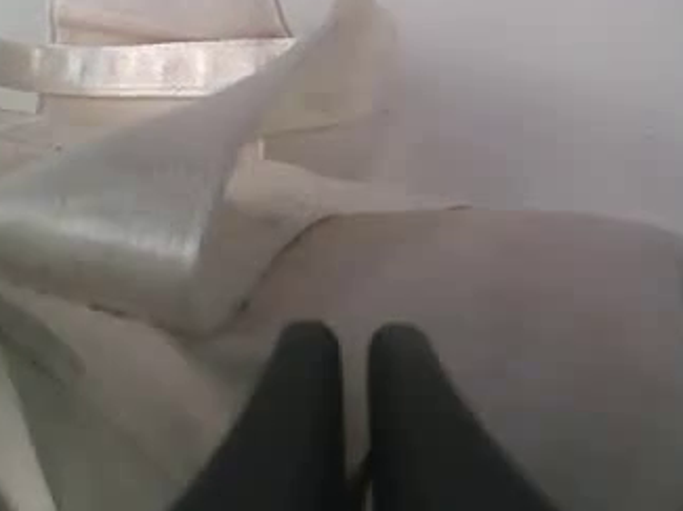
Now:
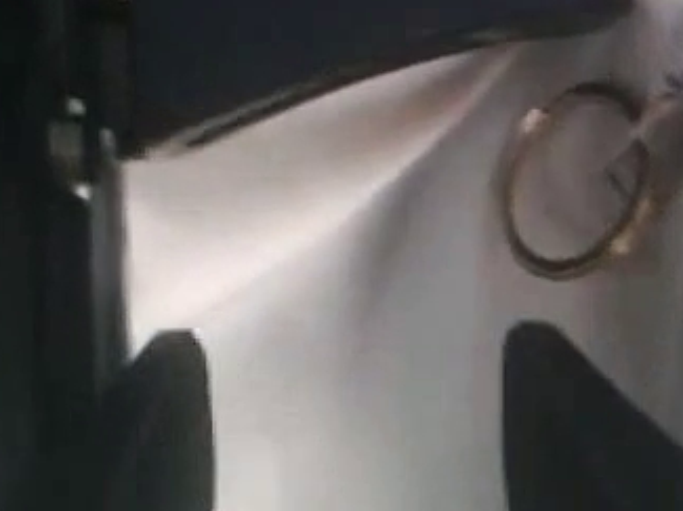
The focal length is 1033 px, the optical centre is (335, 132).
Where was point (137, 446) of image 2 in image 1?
on the gripper
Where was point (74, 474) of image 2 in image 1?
on the gripper
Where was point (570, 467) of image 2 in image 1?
on the gripper
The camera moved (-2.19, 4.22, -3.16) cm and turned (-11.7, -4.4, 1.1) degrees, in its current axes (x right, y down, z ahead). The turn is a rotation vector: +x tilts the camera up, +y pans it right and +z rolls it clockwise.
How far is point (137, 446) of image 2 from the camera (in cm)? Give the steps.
In image 1: it moves with the camera, so can't triangulate
Estimated depth: about 9.1 cm
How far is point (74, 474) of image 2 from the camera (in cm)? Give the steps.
In image 1: it moves with the camera, so can't triangulate
Estimated depth: about 8.7 cm
